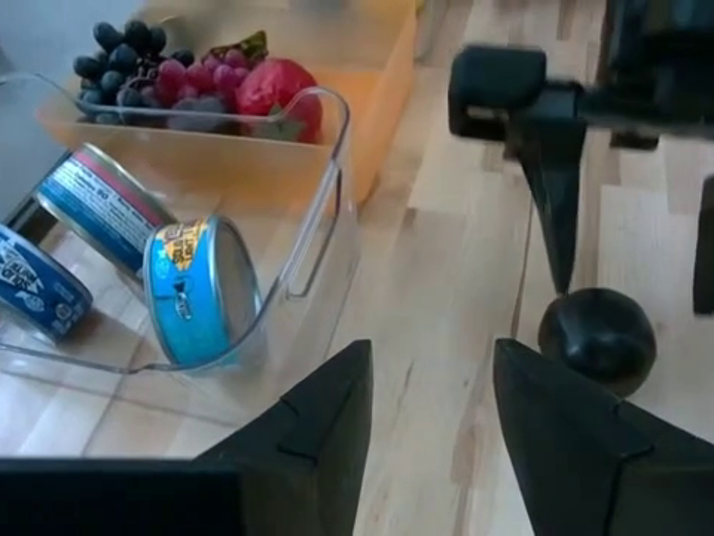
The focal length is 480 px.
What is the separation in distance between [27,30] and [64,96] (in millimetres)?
2946

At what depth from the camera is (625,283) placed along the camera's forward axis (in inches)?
11.08

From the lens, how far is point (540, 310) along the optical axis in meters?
0.28

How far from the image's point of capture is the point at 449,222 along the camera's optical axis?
332mm

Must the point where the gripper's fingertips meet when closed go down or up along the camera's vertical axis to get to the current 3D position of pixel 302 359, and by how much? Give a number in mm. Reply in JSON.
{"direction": "down", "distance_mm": 35}

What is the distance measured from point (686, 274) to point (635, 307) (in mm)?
79

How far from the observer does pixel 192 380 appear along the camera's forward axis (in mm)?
294

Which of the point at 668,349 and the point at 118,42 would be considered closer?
the point at 668,349

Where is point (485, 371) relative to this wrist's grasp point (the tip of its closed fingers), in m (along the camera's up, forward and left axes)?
(-0.038, 0.157, -0.054)

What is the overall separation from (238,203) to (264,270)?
68 millimetres

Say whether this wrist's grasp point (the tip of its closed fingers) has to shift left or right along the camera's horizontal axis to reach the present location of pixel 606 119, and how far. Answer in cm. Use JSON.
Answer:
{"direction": "right", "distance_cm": 9.2}

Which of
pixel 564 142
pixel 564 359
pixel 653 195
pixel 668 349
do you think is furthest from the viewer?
pixel 653 195

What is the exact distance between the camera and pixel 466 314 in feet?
0.94

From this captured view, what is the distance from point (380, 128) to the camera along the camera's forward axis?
13.73 inches

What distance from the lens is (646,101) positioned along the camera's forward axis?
0.639 feet

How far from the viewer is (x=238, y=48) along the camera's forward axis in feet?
1.41

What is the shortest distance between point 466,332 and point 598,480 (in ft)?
0.73

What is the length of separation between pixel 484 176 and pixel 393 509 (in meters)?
0.23

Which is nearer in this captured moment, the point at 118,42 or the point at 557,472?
the point at 557,472

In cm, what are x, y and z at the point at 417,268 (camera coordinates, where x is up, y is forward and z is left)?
(-0.1, 31.3, -4.0)

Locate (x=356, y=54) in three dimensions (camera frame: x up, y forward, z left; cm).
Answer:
(19.2, 43.4, 0.0)

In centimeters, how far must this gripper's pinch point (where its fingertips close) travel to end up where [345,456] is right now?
4.2

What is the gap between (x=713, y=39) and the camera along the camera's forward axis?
162mm

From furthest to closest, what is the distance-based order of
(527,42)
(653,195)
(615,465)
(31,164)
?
(527,42) > (31,164) > (653,195) > (615,465)

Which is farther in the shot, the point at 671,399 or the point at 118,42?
the point at 118,42

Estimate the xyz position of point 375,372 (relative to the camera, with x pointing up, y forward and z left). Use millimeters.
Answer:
(-60, 276, -11)

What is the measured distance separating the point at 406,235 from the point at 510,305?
8.6cm
